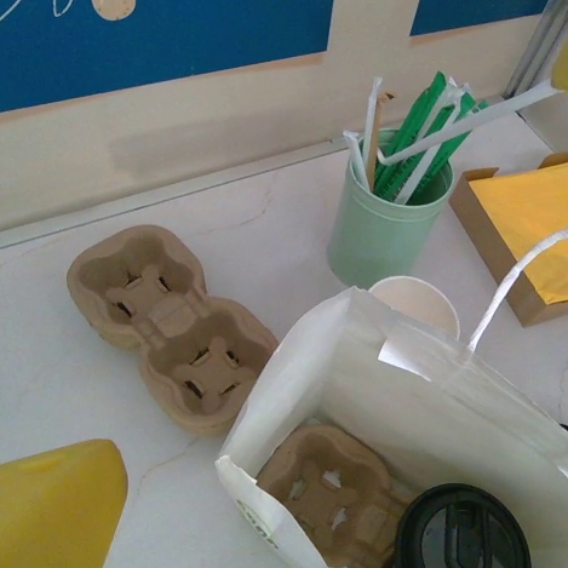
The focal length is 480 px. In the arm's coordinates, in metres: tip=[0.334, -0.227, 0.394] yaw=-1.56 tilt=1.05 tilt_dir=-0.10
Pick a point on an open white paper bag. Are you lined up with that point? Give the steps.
Open white paper bag: pixel (451, 402)
Where the gripper would land if it went straight down: (306, 534)
Error right in the image ≈ 0.088 m
Error up in the image ≈ 0.079 m
Image right, in the arm's axes = (cos(yaw), sin(yaw)) = (cos(-1.56), sin(-1.56)) = (0.011, -1.000)
Image up, in the arm's axes = (-sin(yaw), cos(yaw)) = (1.000, 0.011)
Move = error right × image right + error up × image up = 0.088 × (0.011, -1.000) + 0.079 × (1.000, 0.011) = (0.080, -0.087) m
Goal = tip + move = (0.334, -0.227) + (0.080, -0.087) = (0.414, -0.314) m
Length of the move = √(0.080² + (-0.087)²) = 0.118 m
Lined up (within 0.02 m)? 0.118 ≥ 0.02, so no
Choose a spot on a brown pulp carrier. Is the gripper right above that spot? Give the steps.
Brown pulp carrier: pixel (330, 481)
Where the gripper would land if it went straight down: (306, 534)
Error right in the image ≈ 0.041 m
Error up in the image ≈ 0.072 m
Image right, in the arm's axes = (cos(yaw), sin(yaw)) = (cos(-1.56), sin(-1.56)) = (0.011, -1.000)
Image up, in the arm's axes = (-sin(yaw), cos(yaw)) = (1.000, 0.011)
Move = error right × image right + error up × image up = 0.041 × (0.011, -1.000) + 0.072 × (1.000, 0.011) = (0.072, -0.040) m
Goal = tip + move = (0.334, -0.227) + (0.072, -0.040) = (0.406, -0.267) m
Length of the move = √(0.072² + (-0.040)²) = 0.082 m
Lined up (within 0.02 m)? 0.082 ≥ 0.02, so no
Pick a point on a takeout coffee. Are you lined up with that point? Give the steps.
Takeout coffee: pixel (463, 539)
Where the gripper would land if it went straight down: (306, 534)
Error right in the image ≈ 0.111 m
Error up in the image ≈ 0.010 m
Image right, in the arm's axes = (cos(yaw), sin(yaw)) = (cos(-1.56), sin(-1.56)) = (0.011, -1.000)
Image up, in the arm's axes = (-sin(yaw), cos(yaw)) = (1.000, 0.011)
Move = error right × image right + error up × image up = 0.111 × (0.011, -1.000) + 0.010 × (1.000, 0.011) = (0.011, -0.111) m
Goal = tip + move = (0.334, -0.227) + (0.011, -0.111) = (0.345, -0.338) m
Length of the move = √(0.011² + (-0.111)²) = 0.112 m
Lined up (within 0.02 m)? 0.112 ≥ 0.02, so no
